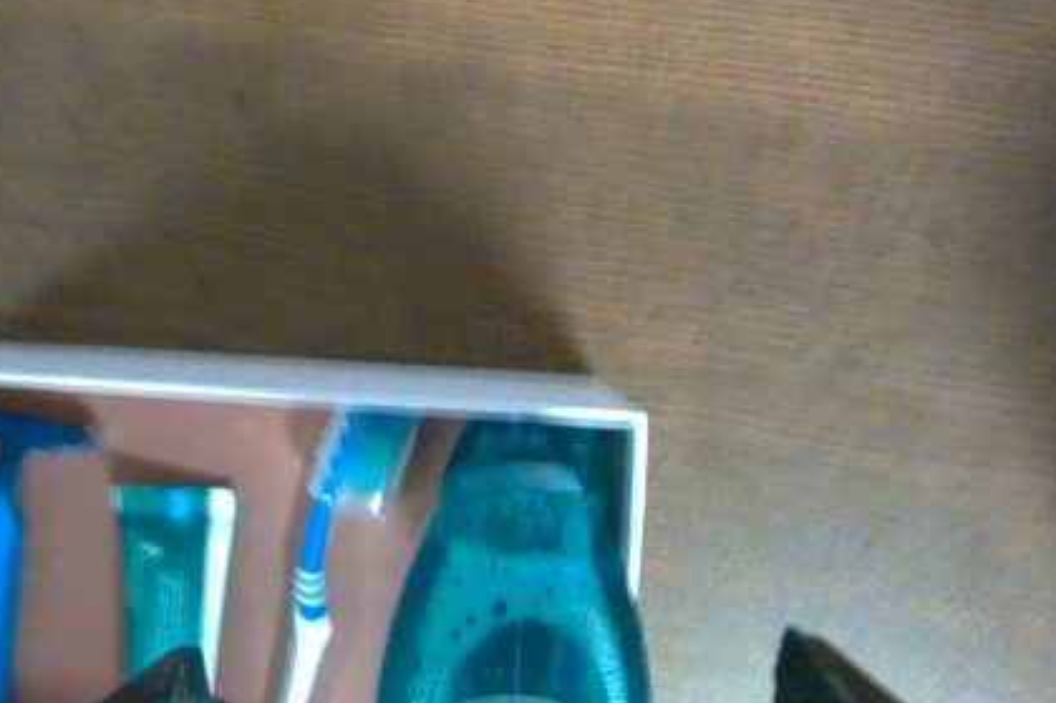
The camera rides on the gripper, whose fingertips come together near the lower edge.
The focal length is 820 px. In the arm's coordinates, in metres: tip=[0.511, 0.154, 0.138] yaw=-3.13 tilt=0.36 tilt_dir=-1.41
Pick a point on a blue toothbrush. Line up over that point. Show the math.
Blue toothbrush: at (369, 442)
Where the gripper would land: (457, 693)
Gap right in the picture ≈ -0.034 m
Gap up in the picture ≈ 0.010 m
Picture right, in the arm's axes = (cos(yaw), sin(yaw)) = (cos(-3.13), sin(-3.13)) = (-1.000, -0.012)
Picture up, in the arm's axes = (-sin(yaw), cos(yaw)) = (0.012, -1.000)
Move = gap right × picture right + gap up × picture up = -0.034 × (-1.000, -0.012) + 0.010 × (0.012, -1.000) = (0.034, -0.010) m
Target = tip + move = (0.511, 0.154) + (0.034, -0.010) = (0.545, 0.144) m
Distance to move = √(0.034² + (-0.010)²) = 0.035 m
Lined up before moving (within 0.02 m)? 0.035 ≥ 0.02, so no
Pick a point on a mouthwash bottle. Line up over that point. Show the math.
Mouthwash bottle: at (512, 699)
Where the gripper would land: (457, 693)
Gap right in the picture ≈ 0.006 m
Gap up in the picture ≈ 0.002 m
Picture right, in the arm's axes = (cos(yaw), sin(yaw)) = (cos(-3.13), sin(-3.13)) = (-1.000, -0.012)
Picture up, in the arm's axes = (-sin(yaw), cos(yaw)) = (0.012, -1.000)
Move = gap right × picture right + gap up × picture up = 0.006 × (-1.000, -0.012) + 0.002 × (0.012, -1.000) = (-0.006, -0.002) m
Target = tip + move = (0.511, 0.154) + (-0.006, -0.002) = (0.505, 0.152) m
Distance to move = √((-0.006)² + (-0.002)²) = 0.006 m
Lined up before moving (within 0.02 m)? 0.006 < 0.02, so yes
